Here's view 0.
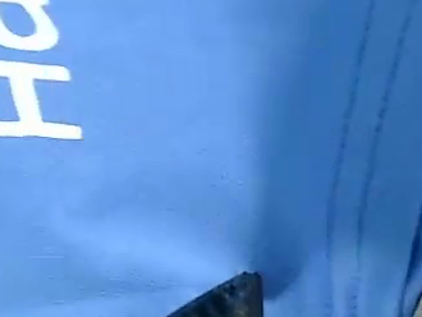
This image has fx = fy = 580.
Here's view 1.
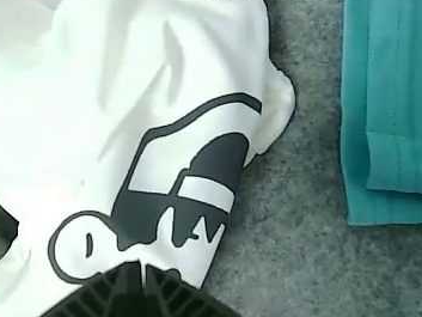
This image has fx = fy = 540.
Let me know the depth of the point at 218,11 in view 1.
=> approx. 0.213 meters
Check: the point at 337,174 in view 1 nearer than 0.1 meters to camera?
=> no
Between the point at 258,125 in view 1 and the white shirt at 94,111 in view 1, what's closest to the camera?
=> the white shirt at 94,111 in view 1
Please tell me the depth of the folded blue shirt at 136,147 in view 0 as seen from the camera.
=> approx. 0.139 meters
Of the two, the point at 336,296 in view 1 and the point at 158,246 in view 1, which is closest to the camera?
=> the point at 158,246 in view 1
